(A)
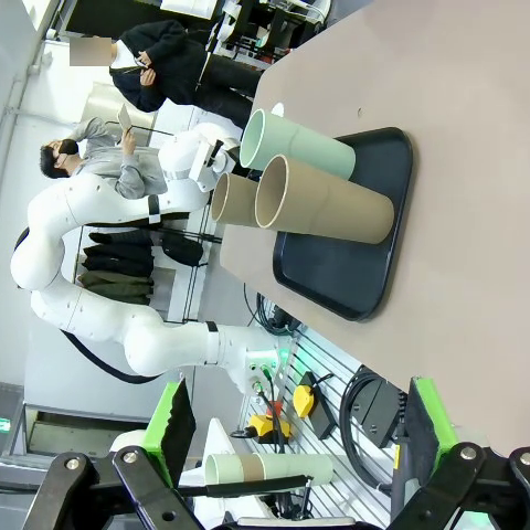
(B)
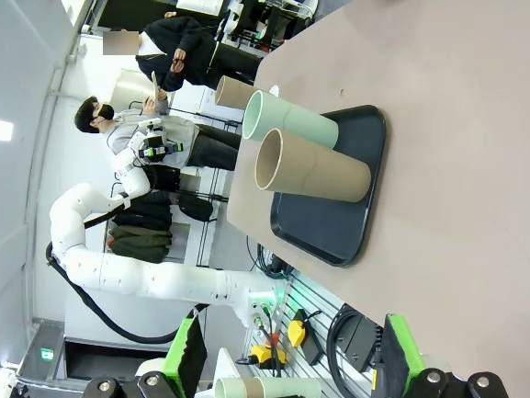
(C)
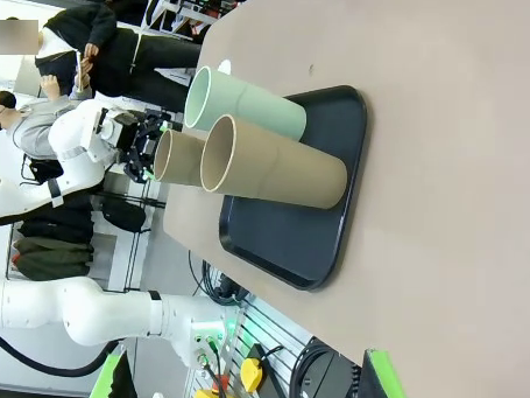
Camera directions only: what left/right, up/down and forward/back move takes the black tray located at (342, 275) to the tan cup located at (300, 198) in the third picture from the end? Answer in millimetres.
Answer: Left: 66 millimetres / up: 80 millimetres / back: 157 millimetres
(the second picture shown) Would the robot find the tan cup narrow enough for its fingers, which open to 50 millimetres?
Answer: No
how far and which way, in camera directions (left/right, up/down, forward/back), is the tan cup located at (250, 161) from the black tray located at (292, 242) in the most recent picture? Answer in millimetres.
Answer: Left: 63 millimetres / up: 80 millimetres / back: 157 millimetres
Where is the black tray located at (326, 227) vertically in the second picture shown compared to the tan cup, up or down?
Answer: Down
